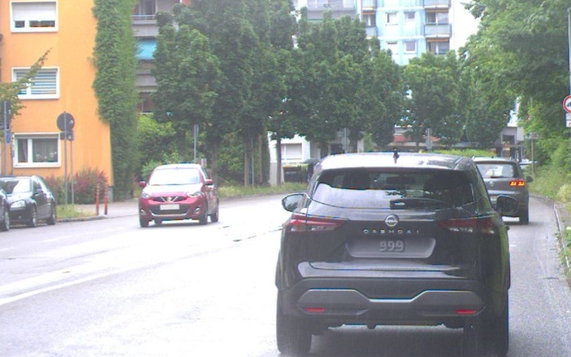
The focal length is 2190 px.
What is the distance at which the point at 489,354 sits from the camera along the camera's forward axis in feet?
52.4

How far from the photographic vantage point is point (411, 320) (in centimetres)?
1601

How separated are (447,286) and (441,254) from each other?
9.8 inches

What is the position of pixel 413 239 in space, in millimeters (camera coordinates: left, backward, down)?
(-932, -15973, 444)

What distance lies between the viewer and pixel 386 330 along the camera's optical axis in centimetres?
1617

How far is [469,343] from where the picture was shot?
16.0 metres

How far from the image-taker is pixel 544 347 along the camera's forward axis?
59.8ft

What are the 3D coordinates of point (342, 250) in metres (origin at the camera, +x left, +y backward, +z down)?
(-0.42, -16.07, 0.52)

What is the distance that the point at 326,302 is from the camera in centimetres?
1605

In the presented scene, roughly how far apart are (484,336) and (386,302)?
77 centimetres

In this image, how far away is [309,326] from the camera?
52.9 ft

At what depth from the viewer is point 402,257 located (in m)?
16.0

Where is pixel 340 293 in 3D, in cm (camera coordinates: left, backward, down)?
(-41, -1603, 84)

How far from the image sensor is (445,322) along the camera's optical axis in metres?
15.9
